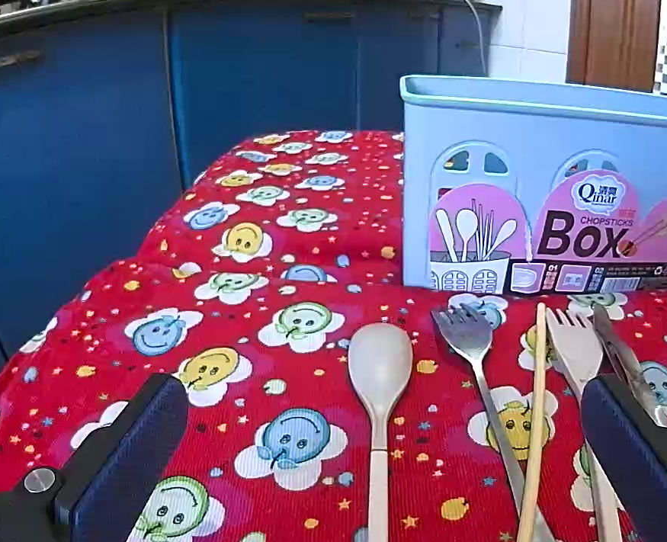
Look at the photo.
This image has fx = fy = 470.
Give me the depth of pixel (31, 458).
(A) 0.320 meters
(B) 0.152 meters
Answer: (B) 0.152 meters
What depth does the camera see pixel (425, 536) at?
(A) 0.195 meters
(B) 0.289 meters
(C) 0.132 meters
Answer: (C) 0.132 meters
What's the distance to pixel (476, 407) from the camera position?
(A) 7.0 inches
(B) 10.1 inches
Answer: (A) 7.0 inches
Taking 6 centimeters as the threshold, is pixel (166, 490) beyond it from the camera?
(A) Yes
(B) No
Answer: (A) Yes
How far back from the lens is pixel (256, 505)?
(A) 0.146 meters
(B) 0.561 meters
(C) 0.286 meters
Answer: (A) 0.146 meters
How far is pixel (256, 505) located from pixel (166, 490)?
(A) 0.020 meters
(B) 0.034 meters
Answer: (B) 0.034 meters
